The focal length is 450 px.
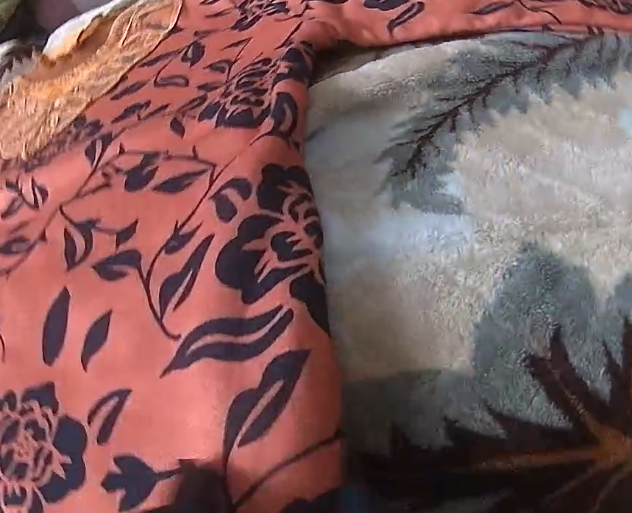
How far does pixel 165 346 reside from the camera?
0.466ft

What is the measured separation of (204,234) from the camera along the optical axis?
0.517ft

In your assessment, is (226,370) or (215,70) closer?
(226,370)

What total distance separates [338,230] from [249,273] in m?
0.04

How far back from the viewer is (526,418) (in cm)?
11.4

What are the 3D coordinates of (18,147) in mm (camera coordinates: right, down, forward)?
(-247, -108, 322)

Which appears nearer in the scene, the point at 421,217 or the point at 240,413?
the point at 240,413

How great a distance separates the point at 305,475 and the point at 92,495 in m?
0.08

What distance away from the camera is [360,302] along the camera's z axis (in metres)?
0.15

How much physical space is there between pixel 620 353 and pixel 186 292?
144mm

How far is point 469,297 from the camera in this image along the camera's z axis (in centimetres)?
14.0

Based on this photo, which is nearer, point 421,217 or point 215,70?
point 421,217

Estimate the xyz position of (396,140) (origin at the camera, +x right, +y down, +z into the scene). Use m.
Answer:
(0.036, -0.052, 0.196)

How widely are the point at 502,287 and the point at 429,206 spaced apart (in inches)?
1.70

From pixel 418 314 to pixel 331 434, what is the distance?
5.0cm

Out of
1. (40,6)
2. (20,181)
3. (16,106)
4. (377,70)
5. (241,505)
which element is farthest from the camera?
(40,6)

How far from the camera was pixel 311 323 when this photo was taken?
0.13m

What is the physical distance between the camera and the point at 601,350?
11.9 cm

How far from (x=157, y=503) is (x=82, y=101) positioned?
326 millimetres

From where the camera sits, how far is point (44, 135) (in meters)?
0.32

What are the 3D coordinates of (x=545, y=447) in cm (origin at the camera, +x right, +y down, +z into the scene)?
(6.7, 5.0, 10.8)

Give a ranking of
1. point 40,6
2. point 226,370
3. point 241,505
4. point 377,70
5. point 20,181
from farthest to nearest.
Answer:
point 40,6, point 20,181, point 377,70, point 226,370, point 241,505

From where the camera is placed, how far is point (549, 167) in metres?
0.17
